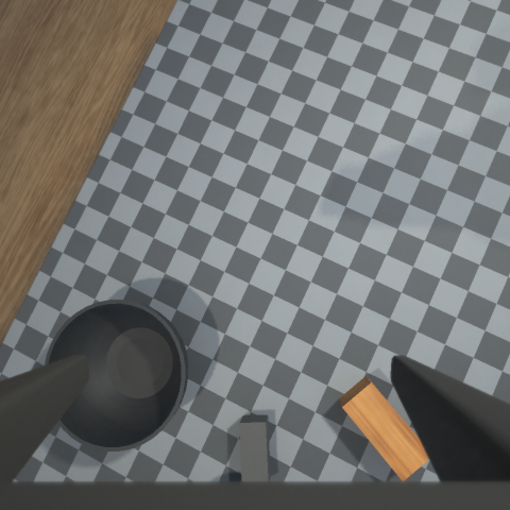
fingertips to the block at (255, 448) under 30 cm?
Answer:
yes
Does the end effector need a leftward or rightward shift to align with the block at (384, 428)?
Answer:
right
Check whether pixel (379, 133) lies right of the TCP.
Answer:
yes
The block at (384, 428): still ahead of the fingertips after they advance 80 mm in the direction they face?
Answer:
yes
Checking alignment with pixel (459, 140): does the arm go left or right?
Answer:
right
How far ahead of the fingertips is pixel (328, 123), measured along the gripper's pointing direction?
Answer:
24.4 cm
